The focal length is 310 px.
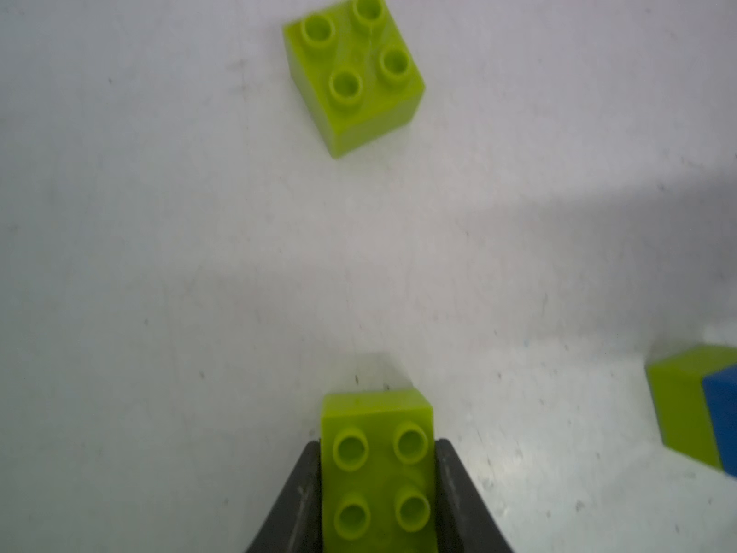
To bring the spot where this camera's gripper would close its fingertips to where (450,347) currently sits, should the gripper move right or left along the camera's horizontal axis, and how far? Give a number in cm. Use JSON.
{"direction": "right", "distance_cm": 2.5}

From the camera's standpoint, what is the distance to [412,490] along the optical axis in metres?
0.081

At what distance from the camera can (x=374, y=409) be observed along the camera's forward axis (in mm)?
85

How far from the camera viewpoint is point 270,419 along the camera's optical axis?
0.314 feet

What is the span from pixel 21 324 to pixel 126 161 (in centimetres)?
5.0

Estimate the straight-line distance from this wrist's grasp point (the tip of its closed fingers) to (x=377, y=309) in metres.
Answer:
0.041

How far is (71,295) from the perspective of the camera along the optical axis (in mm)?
89

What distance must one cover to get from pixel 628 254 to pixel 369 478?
11.9cm

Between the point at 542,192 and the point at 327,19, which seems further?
the point at 542,192

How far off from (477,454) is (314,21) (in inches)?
5.36

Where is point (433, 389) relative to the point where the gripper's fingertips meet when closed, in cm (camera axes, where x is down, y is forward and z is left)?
(-1.6, 0.8, -1.9)

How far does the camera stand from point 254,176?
0.319 feet

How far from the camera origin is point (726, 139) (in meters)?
0.124

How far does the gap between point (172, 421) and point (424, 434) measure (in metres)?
0.073

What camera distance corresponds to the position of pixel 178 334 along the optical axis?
93 mm

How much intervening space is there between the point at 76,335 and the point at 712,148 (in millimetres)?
234

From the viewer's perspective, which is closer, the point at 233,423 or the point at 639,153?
the point at 233,423

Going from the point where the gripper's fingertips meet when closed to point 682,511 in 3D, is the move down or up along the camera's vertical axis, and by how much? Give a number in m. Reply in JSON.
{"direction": "down", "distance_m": 0.034}

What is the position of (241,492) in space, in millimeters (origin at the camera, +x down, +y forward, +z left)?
(61, 94, 38)

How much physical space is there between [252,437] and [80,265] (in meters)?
0.067

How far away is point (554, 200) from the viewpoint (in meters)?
0.112

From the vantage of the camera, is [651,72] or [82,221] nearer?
[82,221]

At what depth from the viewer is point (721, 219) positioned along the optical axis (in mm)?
122

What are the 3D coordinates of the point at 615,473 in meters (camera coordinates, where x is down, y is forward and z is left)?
(0.069, 0.112, -0.092)

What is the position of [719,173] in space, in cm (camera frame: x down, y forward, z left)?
(-4.0, 12.3, -14.4)
